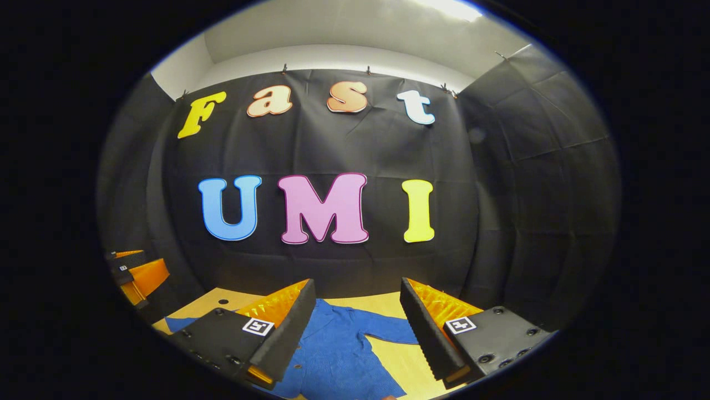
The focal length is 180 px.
**Question:** Would you say point (480, 106) or point (459, 115) is farther from the camera? Answer in JSON.
**Answer:** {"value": "point (459, 115)"}

